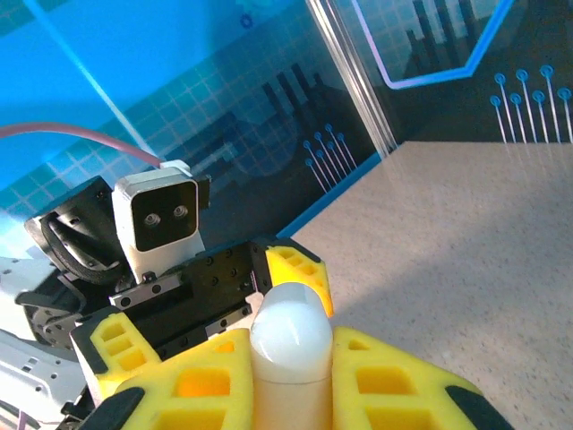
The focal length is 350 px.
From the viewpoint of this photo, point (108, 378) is 146 millimetres away.
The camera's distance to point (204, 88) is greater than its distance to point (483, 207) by 185 millimetres.
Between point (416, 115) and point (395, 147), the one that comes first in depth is point (416, 115).
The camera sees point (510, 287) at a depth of 414 millimetres.
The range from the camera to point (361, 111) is 893 millimetres.
